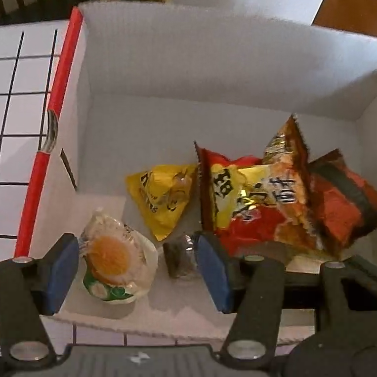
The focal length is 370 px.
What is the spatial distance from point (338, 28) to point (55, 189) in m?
1.746

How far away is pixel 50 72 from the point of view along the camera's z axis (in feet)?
1.114

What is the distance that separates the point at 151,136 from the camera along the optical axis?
0.327 meters

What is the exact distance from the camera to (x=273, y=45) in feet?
0.908

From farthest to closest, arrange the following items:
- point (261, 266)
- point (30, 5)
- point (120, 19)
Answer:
1. point (30, 5)
2. point (120, 19)
3. point (261, 266)

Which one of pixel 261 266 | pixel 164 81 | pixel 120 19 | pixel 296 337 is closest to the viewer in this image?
pixel 261 266

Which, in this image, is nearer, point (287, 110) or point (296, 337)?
point (296, 337)

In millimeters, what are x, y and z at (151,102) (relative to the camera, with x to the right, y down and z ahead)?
(-35, -80, 339)

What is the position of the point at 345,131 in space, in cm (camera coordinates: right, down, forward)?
(16.6, -5.5, 36.0)

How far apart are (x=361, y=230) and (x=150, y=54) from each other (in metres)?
0.219

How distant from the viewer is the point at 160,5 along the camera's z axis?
0.243 metres

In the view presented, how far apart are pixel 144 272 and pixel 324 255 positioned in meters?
0.133

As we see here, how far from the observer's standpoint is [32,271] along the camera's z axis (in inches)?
3.68

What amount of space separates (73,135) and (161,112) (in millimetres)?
100

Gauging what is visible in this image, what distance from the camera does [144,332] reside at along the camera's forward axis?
267 mm

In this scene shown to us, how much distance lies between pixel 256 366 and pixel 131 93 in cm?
30.5

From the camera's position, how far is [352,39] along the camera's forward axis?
0.264 metres

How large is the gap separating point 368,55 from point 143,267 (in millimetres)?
251

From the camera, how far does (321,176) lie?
28.9cm

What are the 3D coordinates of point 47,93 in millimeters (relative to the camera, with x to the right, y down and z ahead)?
(-136, -92, 330)

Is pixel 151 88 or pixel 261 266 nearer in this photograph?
pixel 261 266

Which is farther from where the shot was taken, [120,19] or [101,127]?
[101,127]

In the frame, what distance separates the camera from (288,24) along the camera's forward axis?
25.7cm
